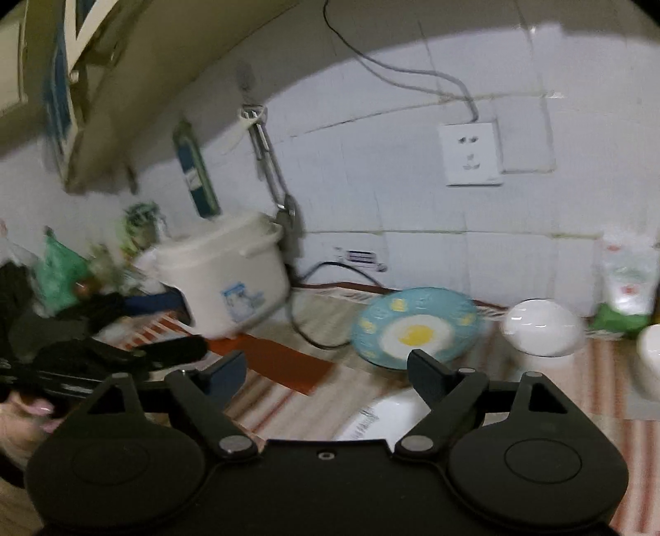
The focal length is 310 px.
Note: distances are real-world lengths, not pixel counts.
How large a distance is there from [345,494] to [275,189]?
64.8cm

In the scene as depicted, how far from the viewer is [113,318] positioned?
0.749ft

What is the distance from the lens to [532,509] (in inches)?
1.24

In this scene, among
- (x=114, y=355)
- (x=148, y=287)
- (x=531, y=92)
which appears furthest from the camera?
(x=148, y=287)

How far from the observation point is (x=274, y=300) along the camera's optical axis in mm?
628

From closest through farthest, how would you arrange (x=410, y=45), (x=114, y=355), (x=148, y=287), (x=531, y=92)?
(x=114, y=355)
(x=531, y=92)
(x=410, y=45)
(x=148, y=287)

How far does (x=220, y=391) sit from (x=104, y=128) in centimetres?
95.2

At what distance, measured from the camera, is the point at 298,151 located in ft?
1.82

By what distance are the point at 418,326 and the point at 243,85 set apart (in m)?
0.59

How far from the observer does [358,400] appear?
14.88 inches

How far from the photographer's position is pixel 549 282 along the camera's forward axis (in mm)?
387

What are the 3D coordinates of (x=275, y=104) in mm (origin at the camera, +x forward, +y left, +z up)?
(523, 98, 356)

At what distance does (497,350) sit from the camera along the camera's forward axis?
37.3cm

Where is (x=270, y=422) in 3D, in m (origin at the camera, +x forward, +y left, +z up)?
(0.377, 0.074, -0.183)

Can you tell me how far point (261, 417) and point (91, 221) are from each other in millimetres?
1661

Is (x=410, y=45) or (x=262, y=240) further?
(x=262, y=240)

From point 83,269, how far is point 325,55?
1656 mm

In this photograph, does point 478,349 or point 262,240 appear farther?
point 262,240

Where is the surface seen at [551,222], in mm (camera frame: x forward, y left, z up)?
(346, -323, 90)

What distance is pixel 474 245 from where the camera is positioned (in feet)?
1.46

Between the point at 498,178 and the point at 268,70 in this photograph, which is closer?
the point at 498,178

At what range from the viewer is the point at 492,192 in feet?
1.26

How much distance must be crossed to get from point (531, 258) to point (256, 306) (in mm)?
497
